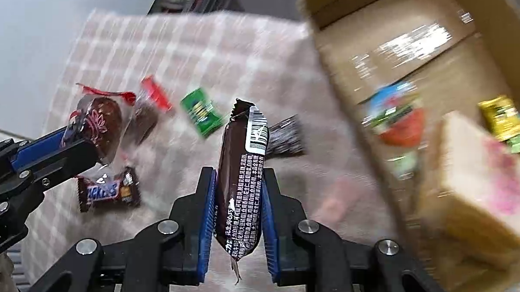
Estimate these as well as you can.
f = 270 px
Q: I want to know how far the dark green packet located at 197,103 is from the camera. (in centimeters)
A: 24
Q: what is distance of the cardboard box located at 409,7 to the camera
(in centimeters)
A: 19
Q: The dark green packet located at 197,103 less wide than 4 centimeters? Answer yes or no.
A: yes
